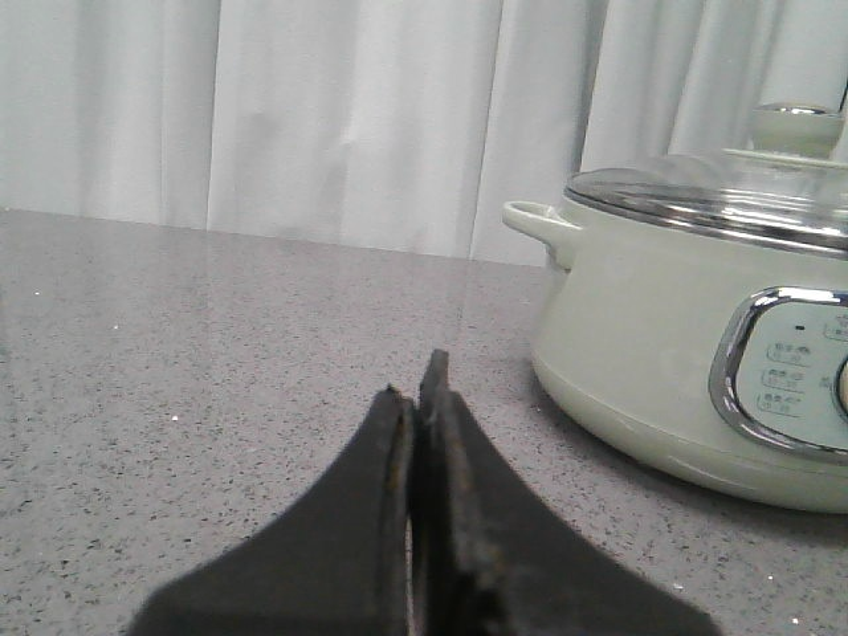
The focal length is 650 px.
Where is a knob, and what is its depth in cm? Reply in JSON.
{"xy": [795, 126], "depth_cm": 35.6}
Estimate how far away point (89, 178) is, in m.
0.767
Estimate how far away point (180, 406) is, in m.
0.364
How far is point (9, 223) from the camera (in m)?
0.737
